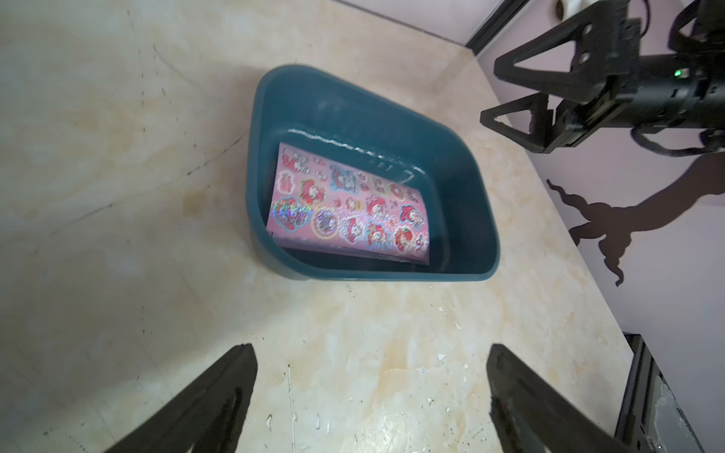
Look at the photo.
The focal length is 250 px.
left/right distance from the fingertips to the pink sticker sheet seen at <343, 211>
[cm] 2.0 centimetres to the left
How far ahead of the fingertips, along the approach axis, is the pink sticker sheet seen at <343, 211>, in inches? About 6.3 inches
